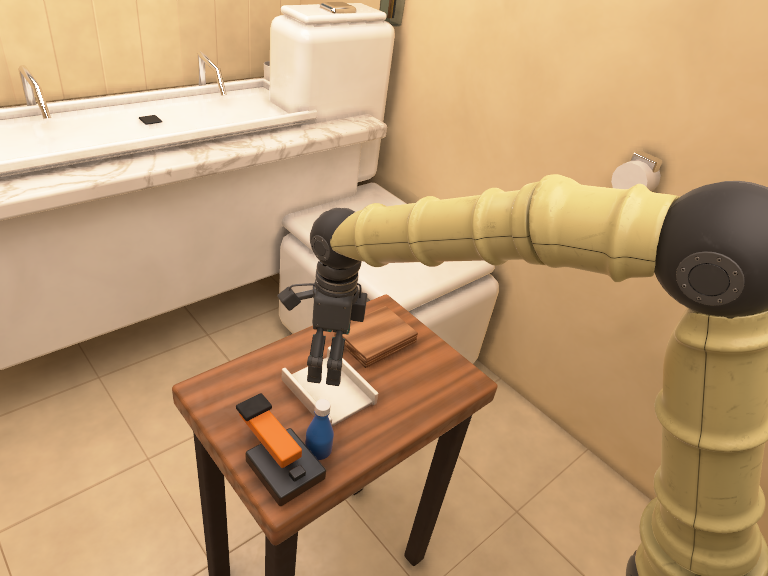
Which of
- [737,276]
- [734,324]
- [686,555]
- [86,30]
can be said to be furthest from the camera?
[86,30]

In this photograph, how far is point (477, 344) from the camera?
93.15 inches

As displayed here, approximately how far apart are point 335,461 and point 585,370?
52.21 inches

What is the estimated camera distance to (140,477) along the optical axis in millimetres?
1879

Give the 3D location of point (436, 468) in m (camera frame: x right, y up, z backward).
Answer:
(0.136, -0.468, -1.481)

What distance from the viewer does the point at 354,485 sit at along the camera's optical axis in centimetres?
107.4

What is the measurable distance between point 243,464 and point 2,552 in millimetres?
1106

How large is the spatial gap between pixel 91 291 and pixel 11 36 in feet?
2.823

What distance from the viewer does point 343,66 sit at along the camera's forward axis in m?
2.125

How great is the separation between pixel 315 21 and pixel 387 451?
154.6 centimetres

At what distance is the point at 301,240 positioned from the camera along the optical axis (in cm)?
221.2

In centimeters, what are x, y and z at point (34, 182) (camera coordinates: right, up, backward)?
(-96.8, 29.2, -158.2)

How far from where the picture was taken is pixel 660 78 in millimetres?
1595

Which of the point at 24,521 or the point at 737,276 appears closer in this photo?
the point at 737,276

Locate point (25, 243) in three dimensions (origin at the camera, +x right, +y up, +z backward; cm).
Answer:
(-104.5, 13.0, -166.5)

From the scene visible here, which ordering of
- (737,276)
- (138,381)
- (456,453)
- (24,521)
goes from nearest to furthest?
(737,276)
(456,453)
(24,521)
(138,381)

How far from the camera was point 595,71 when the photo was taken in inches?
68.02

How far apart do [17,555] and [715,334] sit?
6.247 feet

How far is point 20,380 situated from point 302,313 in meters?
1.069

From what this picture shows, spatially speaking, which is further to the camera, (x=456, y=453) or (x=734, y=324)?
(x=456, y=453)

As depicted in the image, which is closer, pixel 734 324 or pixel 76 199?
pixel 734 324

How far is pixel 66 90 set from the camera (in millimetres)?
2038

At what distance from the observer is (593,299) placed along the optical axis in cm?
198.9
